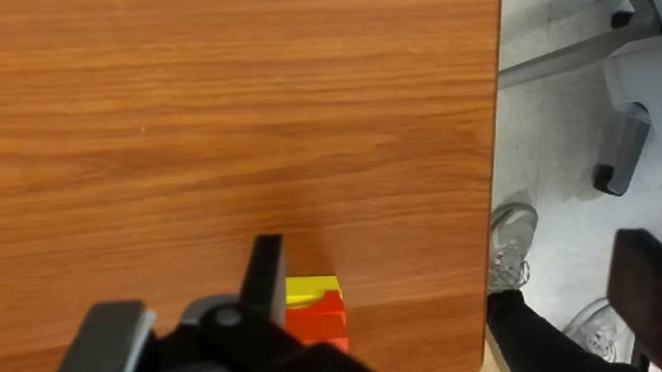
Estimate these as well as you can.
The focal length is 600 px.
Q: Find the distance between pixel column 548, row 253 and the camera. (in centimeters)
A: Maybe 141 centimeters.
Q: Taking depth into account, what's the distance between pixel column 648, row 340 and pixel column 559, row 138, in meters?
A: Just about 1.24 meters.
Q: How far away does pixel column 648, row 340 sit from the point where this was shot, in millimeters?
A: Roughly 139 millimeters from the viewpoint.
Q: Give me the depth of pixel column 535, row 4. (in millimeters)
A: I'd estimate 1179 millimeters.
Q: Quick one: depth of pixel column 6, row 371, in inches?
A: 18 inches, roughly.
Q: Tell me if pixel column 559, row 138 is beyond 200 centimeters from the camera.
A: No.
